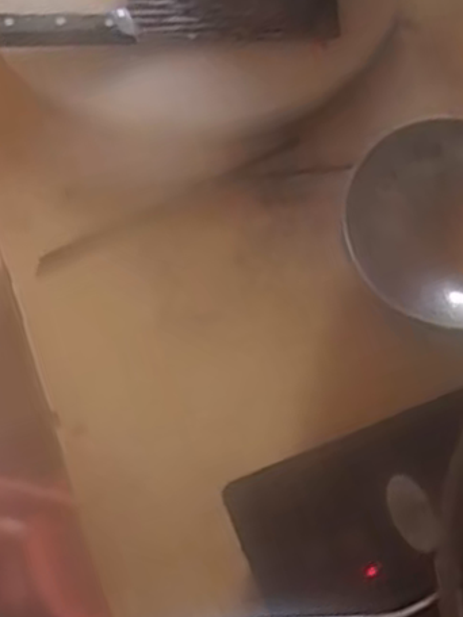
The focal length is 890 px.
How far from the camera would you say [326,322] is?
69.9 cm

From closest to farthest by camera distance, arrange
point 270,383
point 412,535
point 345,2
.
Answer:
1. point 412,535
2. point 270,383
3. point 345,2

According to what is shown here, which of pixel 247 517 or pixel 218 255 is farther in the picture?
pixel 218 255

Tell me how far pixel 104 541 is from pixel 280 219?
0.940 ft

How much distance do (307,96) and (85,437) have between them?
1.110ft

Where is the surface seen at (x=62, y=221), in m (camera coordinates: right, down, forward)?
(-0.139, -0.072, 0.737)

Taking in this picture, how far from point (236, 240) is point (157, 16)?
20.2cm

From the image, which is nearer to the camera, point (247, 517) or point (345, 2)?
point (247, 517)

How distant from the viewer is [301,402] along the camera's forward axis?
67.9cm

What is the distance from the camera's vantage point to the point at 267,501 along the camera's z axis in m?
0.572

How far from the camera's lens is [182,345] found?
71.1 cm

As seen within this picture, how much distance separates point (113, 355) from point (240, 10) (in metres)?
0.312

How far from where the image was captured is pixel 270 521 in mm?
568

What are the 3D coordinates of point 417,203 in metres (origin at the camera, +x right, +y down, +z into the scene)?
(0.152, -0.086, 0.725)

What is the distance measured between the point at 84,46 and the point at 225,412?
1.070ft

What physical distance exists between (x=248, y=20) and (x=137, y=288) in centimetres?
24.9

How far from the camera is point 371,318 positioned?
68.8cm

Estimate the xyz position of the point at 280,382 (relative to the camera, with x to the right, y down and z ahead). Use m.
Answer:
(0.038, 0.057, 0.689)

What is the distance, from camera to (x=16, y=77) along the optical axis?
2.461 feet

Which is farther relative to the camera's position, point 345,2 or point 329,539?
point 345,2

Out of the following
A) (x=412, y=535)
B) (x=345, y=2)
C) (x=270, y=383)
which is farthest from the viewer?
(x=345, y=2)

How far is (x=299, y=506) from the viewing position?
570 millimetres

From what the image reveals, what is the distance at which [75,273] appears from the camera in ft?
2.392
